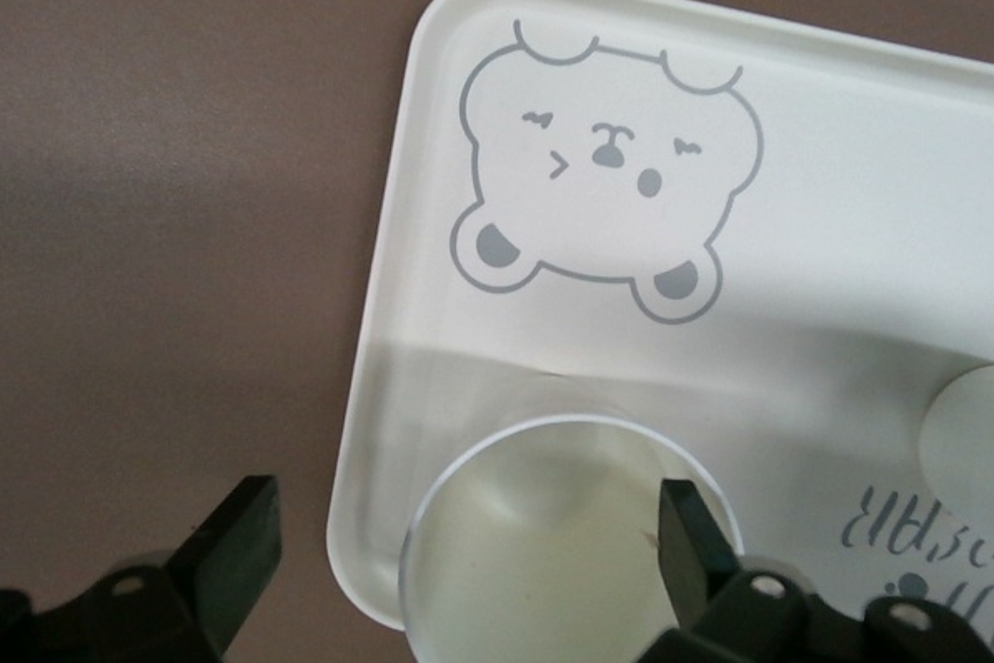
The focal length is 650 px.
Would turning the camera to the left make the cream bear-printed tray at <755, 225> drift toward the edge of the frame? Yes
If the image were rotated by four quarter turns, would the cream bear-printed tray at <755, 225> sit on the right or left? Right
